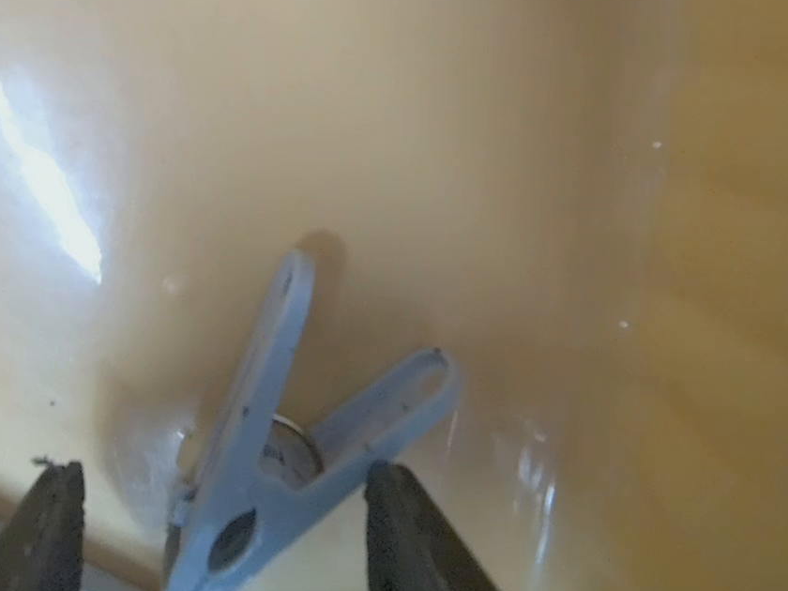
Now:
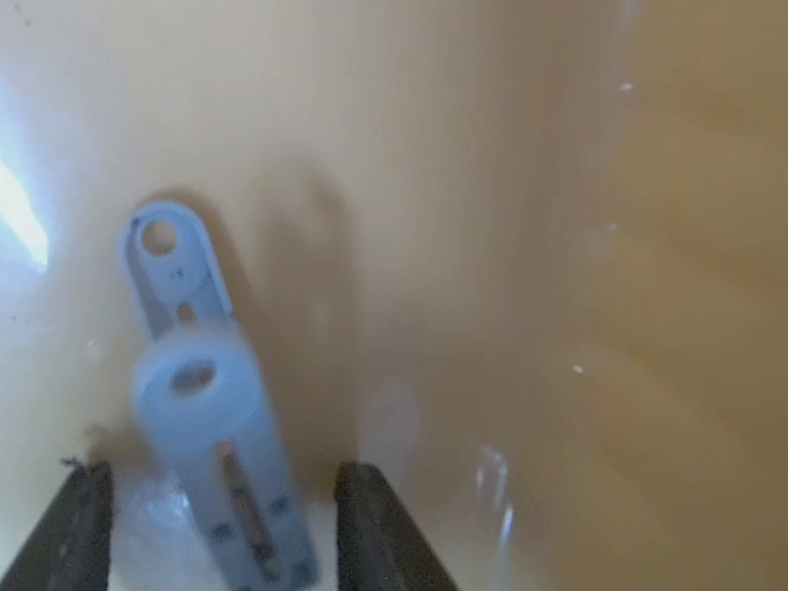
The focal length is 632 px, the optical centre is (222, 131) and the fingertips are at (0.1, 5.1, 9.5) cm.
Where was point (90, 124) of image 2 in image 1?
[171, 82]
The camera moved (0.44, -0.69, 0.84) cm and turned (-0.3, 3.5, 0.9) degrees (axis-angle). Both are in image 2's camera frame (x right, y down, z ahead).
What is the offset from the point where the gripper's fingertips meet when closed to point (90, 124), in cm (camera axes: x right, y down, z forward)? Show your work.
Match in image 1: (171, 82)
Lens distortion: small, but non-square pixels can throw off triangulation
Estimated depth: about 8.7 cm
Right of the camera = (x - centre x) * depth / focal length = (90 - 222) * 8.7 / 632 = -1.8 cm
Down from the camera = (y - centre y) * depth / focal length = (124 - 131) * 8.7 / 632 = -0.1 cm
From the fingertips = (right, down, depth) - fingertips = (-1.8, -0.1, 8.7) - (0.1, 5.1, 9.5) = (-1.9, -5.2, -0.8) cm
Between the fingers? no
